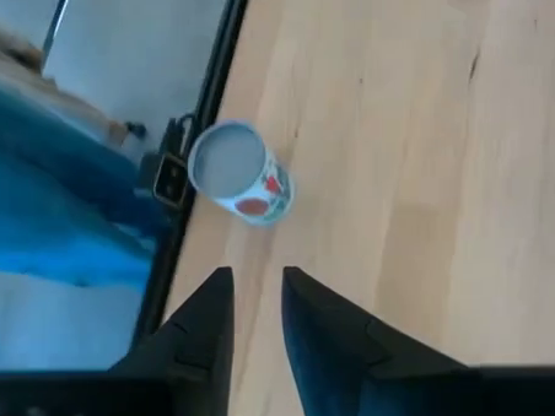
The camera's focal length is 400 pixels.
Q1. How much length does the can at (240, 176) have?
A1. About 10.4 centimetres.

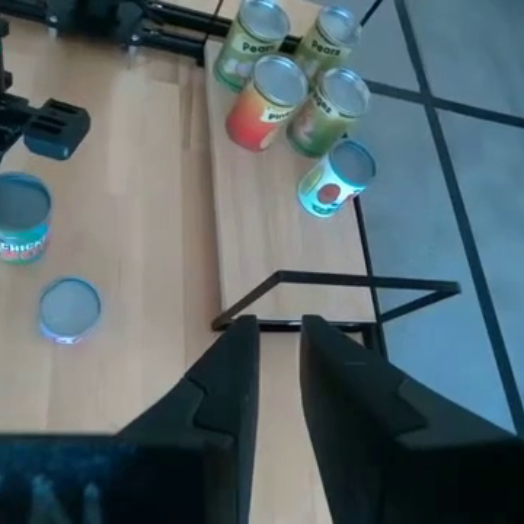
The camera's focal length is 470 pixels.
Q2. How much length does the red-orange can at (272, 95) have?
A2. About 11.7 centimetres.

